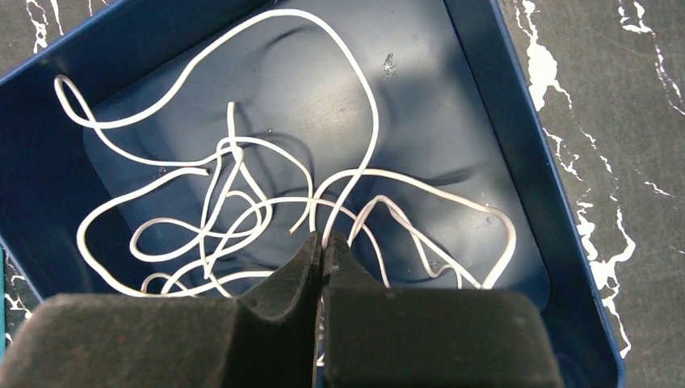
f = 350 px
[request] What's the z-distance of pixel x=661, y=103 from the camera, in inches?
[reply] 6
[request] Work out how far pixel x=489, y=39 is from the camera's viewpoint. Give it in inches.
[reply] 4
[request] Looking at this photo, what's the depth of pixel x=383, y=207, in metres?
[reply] 0.16
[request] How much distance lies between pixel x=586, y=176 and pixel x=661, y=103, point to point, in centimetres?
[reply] 4
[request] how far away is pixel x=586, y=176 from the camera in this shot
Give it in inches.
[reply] 6
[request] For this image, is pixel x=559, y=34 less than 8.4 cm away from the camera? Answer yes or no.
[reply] no
